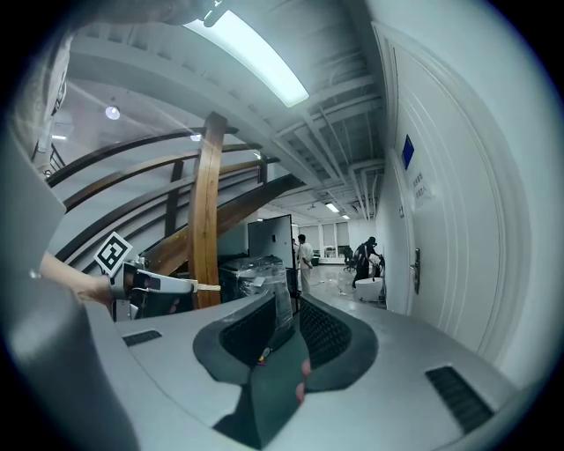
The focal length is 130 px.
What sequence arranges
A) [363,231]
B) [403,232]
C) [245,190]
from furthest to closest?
[363,231] → [245,190] → [403,232]

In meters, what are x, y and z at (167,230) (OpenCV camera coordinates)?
(-1.753, 0.082, 1.662)

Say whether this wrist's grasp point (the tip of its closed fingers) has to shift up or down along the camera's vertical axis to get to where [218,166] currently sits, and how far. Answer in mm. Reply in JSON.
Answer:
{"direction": "up", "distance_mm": 485}

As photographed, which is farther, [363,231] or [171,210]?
[363,231]

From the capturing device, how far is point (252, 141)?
129.4 cm

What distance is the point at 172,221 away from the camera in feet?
5.639

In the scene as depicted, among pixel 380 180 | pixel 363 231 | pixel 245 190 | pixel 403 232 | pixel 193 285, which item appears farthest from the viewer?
pixel 363 231

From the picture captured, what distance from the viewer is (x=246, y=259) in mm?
1381

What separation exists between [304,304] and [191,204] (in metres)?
0.938

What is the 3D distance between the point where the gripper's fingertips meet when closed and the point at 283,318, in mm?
1647

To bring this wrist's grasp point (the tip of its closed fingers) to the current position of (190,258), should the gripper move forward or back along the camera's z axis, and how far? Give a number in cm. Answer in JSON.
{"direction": "forward", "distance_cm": 63.0}

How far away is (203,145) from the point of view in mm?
788

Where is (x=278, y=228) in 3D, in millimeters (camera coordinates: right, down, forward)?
(-64, 62, 2268)

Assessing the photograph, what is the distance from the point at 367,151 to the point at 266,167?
245.4cm

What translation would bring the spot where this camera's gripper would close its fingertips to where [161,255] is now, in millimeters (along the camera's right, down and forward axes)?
(-748, 140, 543)

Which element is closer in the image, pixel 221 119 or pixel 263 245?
pixel 221 119

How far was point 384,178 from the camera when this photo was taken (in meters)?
1.668

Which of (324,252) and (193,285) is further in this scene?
(324,252)

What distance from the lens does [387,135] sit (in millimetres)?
922

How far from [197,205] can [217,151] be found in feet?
1.495

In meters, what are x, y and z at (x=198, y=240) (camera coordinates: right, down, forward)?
(-0.513, 0.092, 0.732)

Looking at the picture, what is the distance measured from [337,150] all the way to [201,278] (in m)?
2.223

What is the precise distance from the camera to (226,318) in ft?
0.205

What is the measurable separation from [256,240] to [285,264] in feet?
2.693

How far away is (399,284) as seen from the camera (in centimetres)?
121.1

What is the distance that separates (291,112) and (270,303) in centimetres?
165.5

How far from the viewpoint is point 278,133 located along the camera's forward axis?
3.953 feet
